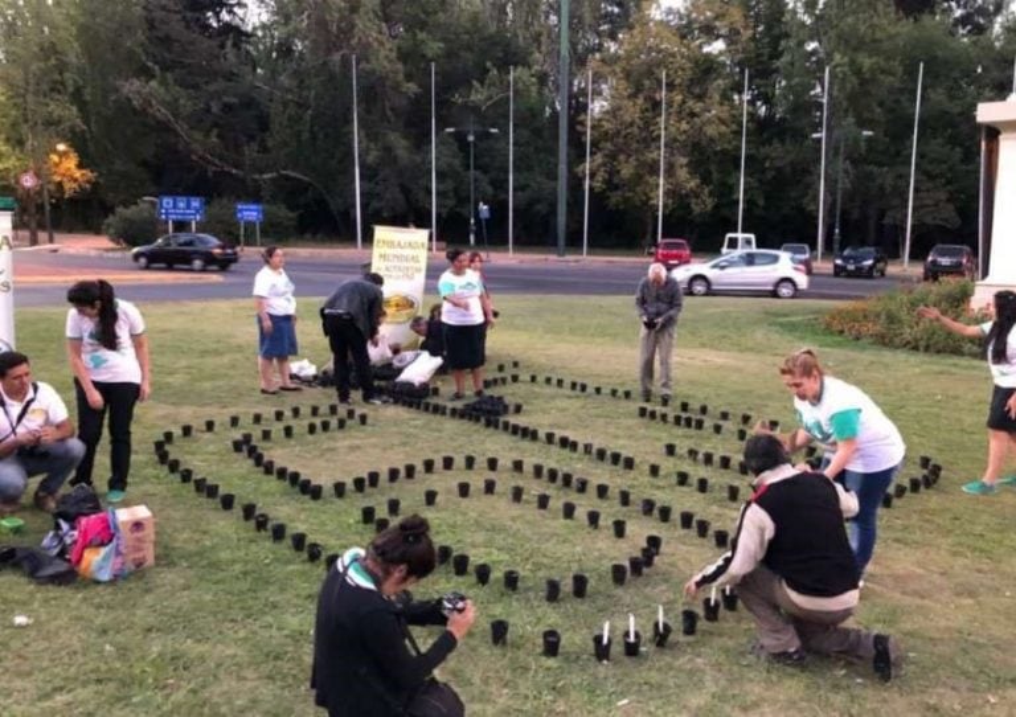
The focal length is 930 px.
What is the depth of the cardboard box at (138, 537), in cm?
551.2
